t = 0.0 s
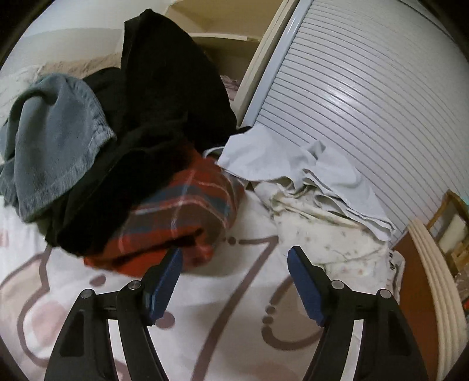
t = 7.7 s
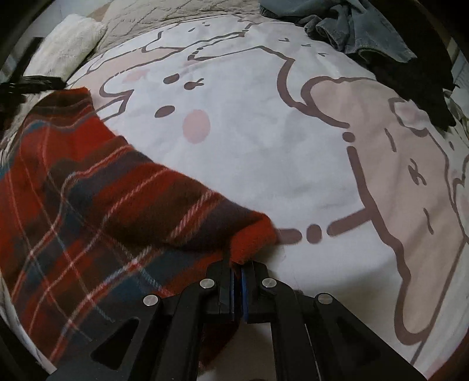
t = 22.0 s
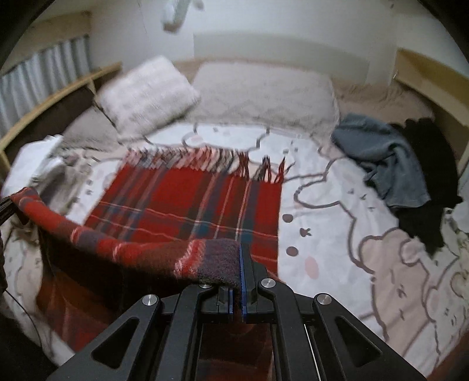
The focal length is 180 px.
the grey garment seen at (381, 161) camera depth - 41.9 cm
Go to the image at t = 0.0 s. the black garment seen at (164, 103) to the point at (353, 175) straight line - 33.7 cm
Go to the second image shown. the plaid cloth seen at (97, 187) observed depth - 11.6 cm
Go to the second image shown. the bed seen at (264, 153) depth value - 15.0 cm
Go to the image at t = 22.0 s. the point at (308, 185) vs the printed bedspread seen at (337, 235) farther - The point at (308, 185)
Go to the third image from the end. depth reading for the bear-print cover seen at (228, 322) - 15.1 cm
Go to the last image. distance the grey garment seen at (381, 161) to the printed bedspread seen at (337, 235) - 31.7 cm
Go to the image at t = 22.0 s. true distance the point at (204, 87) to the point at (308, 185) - 59.2 cm
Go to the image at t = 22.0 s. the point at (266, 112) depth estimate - 63.5 cm
